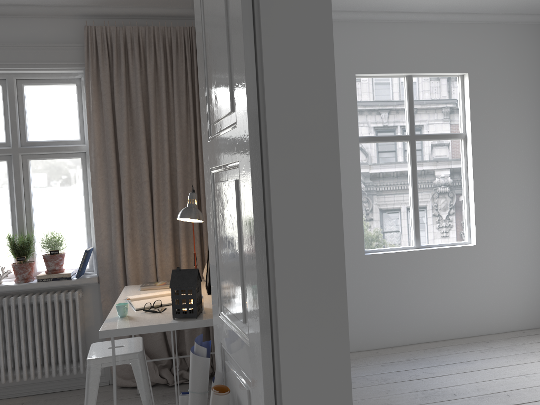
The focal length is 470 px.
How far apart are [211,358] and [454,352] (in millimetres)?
1942

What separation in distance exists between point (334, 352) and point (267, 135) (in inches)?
27.6

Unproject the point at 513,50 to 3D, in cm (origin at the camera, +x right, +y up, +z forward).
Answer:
(216, 133, 414)

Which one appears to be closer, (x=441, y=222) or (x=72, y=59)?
(x=72, y=59)

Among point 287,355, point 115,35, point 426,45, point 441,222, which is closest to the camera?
point 287,355

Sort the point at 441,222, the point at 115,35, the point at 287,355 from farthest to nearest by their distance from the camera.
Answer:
the point at 441,222 > the point at 115,35 > the point at 287,355

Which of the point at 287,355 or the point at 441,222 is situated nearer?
the point at 287,355

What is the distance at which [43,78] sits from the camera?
11.4ft

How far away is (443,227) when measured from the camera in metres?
7.69

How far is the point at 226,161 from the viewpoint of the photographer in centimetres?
166

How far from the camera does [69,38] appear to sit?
343cm

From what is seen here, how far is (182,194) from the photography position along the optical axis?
344cm

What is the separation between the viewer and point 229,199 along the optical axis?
5.43ft

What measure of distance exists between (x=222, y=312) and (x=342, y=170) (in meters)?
2.22

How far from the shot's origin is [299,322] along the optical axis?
144cm

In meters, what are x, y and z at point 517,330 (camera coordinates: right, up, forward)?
(2.21, -1.16, 4.18)

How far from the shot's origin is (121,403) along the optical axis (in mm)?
3168

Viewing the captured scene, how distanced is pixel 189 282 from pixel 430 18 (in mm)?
3071

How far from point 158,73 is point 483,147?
2.81 meters

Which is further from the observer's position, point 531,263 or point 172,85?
point 531,263

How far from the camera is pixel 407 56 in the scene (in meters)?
3.95

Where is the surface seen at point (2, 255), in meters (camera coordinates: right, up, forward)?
(-1.99, -0.41, 3.48)

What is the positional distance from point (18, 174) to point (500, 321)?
416 cm
